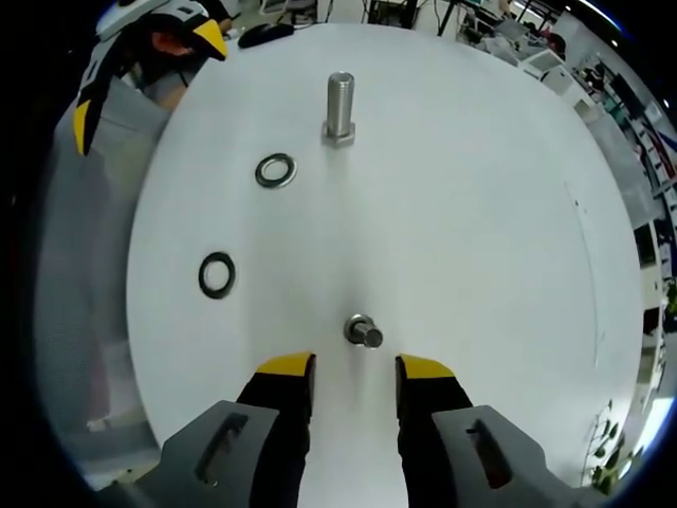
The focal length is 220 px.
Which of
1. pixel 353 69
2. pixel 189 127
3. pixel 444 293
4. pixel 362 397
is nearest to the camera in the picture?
pixel 362 397

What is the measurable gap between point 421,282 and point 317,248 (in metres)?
0.079

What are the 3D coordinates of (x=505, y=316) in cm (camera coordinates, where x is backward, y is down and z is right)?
(-15.4, 5.0, 13.7)

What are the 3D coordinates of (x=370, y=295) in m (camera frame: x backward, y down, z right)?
(-0.153, 0.025, 0.017)

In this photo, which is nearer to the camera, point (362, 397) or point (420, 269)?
point (362, 397)

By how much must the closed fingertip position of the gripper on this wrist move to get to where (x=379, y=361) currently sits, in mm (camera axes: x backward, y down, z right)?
(-17, 9, 18)

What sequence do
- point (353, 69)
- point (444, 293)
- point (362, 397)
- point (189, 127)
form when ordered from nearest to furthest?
point (362, 397), point (444, 293), point (189, 127), point (353, 69)

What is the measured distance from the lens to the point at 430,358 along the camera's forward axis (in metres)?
0.144

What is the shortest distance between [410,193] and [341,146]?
2.85 inches

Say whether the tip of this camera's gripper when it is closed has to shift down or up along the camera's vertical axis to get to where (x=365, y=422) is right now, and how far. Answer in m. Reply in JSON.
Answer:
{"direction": "down", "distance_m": 0.056}

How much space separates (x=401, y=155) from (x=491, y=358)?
19.4cm

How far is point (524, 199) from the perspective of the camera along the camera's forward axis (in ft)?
0.608

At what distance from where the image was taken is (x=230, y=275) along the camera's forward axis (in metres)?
0.149

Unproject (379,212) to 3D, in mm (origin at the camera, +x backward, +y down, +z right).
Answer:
(-168, -36, 25)

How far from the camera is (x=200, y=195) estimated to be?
16.4 centimetres

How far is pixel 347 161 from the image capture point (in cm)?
17.8

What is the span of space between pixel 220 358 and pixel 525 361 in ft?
0.860

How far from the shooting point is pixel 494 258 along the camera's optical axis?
0.543 feet

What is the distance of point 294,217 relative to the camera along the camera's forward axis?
0.535 ft

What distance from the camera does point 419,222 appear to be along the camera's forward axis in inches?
6.61

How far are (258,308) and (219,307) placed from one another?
32 mm

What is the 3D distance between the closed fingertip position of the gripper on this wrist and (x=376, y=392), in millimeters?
37

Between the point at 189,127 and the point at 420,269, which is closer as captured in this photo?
the point at 420,269

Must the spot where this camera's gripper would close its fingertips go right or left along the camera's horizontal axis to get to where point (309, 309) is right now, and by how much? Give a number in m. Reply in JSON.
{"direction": "left", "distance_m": 0.029}

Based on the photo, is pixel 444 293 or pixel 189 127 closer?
pixel 444 293

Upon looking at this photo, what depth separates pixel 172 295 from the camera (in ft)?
0.468

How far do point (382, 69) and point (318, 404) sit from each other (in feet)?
1.241
